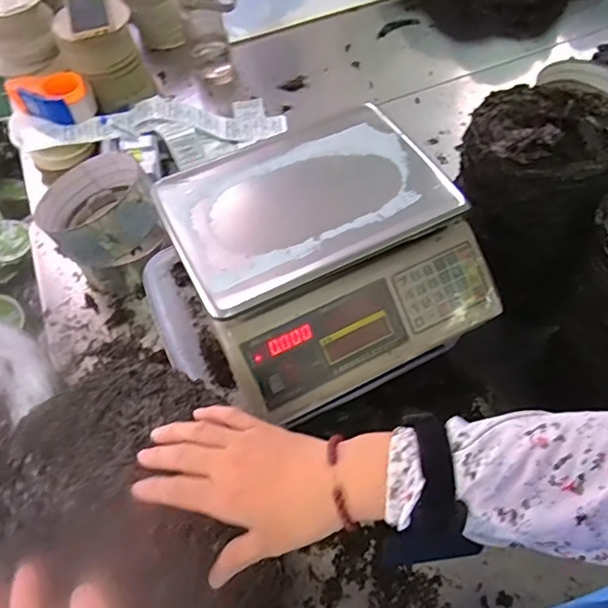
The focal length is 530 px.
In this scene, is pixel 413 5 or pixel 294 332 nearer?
pixel 294 332

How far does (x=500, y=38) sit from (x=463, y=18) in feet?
0.418

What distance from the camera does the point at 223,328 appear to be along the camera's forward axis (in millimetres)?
578

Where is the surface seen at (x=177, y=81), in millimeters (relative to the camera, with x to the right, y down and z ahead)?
(-308, -545, 1299)

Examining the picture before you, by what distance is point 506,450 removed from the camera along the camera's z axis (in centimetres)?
31.0

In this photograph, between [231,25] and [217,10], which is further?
[231,25]

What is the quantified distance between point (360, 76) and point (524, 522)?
120.2 cm

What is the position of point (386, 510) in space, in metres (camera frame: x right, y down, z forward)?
(0.050, 0.125, 0.322)

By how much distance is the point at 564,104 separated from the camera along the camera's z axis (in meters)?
0.634

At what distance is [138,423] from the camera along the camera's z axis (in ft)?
1.424

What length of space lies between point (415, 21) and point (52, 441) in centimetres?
141.9

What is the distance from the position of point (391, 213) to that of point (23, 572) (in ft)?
1.563

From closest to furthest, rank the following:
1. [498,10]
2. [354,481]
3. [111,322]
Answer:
1. [354,481]
2. [111,322]
3. [498,10]

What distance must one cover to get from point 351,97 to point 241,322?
0.932 metres

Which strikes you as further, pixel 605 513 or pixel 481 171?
pixel 481 171

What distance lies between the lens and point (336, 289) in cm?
60.6

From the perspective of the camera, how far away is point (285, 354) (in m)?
0.598

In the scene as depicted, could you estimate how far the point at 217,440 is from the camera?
378 mm

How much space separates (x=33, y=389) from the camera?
676 millimetres

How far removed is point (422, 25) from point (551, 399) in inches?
43.72

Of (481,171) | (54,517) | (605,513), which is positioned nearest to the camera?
(605,513)

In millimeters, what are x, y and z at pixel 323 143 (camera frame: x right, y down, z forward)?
(27, -216, 714)

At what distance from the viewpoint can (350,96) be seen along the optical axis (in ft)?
4.340
